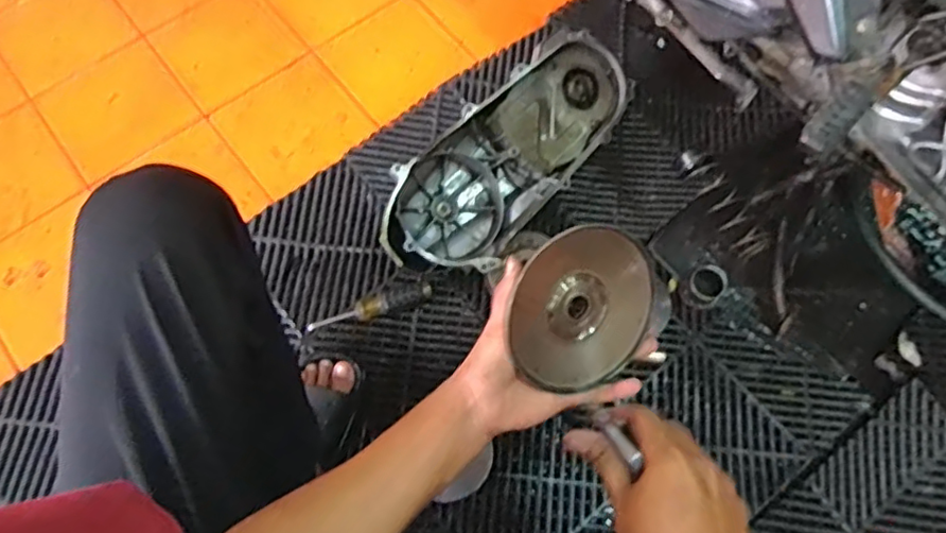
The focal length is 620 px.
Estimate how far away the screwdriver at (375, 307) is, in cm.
85.3
